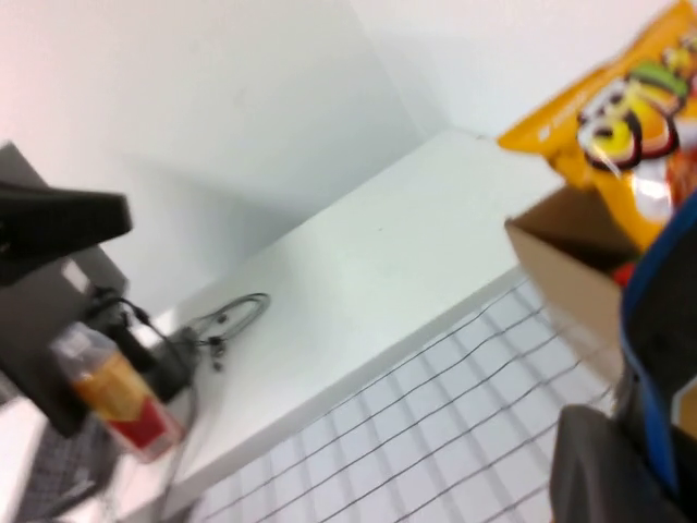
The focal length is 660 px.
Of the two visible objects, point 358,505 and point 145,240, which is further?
point 145,240

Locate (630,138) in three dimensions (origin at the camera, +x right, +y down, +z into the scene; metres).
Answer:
(0.198, -0.096, 0.466)

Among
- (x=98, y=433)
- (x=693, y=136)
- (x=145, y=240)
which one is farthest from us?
(x=145, y=240)

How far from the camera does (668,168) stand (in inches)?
17.50

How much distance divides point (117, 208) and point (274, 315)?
62.2 centimetres

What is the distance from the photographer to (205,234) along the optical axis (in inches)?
52.81

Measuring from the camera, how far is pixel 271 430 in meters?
0.76

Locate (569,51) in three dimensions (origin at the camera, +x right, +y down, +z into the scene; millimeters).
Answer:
(245, -247, 733)

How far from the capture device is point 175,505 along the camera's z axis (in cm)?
77.7

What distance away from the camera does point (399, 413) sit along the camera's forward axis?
640mm

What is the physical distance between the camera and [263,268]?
1164mm

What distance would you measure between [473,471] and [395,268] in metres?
0.40

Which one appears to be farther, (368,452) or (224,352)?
(224,352)

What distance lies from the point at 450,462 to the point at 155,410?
1.440 ft

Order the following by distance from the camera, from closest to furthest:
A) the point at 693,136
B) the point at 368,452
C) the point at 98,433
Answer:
1. the point at 693,136
2. the point at 368,452
3. the point at 98,433

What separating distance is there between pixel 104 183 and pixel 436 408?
2.900ft

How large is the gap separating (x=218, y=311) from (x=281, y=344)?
0.26m

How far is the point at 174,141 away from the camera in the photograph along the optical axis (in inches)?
49.41

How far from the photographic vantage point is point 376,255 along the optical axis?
96.2 cm

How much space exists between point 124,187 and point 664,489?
127.8 centimetres

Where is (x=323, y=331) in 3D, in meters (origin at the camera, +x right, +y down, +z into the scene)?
(-0.029, 0.073, 0.863)

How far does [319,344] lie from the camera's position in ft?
2.77

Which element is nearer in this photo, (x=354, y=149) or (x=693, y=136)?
(x=693, y=136)
